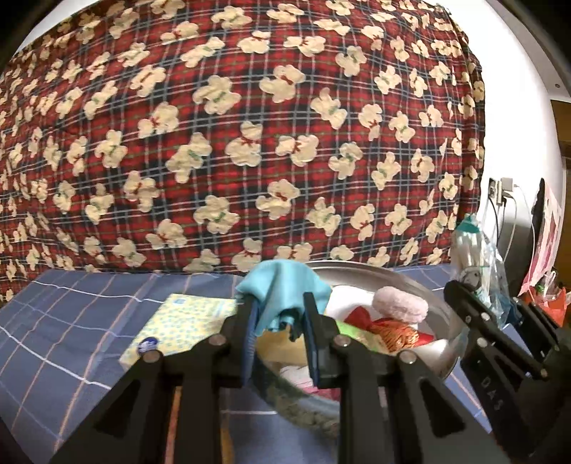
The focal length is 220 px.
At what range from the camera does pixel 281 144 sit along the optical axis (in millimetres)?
344

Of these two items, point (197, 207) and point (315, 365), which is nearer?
point (315, 365)

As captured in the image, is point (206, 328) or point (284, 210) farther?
point (284, 210)

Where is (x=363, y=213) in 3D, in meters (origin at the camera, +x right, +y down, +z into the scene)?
(0.178, -0.065, 0.432)

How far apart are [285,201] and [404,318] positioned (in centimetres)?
27.3

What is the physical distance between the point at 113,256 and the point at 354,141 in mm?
536

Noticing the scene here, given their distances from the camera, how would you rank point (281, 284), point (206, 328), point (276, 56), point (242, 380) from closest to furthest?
point (242, 380), point (281, 284), point (206, 328), point (276, 56)

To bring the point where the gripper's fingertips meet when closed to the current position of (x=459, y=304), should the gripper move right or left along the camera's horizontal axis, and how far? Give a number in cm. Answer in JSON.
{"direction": "right", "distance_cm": 12.6}

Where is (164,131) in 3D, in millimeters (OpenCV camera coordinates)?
(-190, -186, 290)

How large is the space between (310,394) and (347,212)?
0.365 meters

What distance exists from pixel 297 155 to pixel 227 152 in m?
0.120

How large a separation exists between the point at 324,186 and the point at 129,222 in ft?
1.228

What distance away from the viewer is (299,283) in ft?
0.379

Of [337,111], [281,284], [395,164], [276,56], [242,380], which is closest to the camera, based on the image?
[242,380]

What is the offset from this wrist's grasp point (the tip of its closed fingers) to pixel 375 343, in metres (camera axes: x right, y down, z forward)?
(0.098, 0.066, 0.059)

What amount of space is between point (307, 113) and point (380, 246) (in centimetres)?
32.7

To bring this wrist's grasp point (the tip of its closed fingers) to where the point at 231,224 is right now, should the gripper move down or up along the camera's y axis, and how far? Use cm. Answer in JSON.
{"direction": "up", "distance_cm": 6.9}

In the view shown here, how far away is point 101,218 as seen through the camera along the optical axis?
0.320 m

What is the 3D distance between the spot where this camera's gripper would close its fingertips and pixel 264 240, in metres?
0.284

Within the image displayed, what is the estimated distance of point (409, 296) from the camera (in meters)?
0.230

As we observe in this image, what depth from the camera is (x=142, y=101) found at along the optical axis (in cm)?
26.0

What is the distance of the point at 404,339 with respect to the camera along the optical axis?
0.658 ft

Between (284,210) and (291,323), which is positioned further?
(284,210)

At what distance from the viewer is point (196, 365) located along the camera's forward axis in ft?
0.207

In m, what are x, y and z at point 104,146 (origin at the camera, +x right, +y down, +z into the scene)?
(-0.317, -0.177, 0.270)

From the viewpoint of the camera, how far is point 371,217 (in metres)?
0.437

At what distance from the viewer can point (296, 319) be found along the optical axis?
0.377 ft
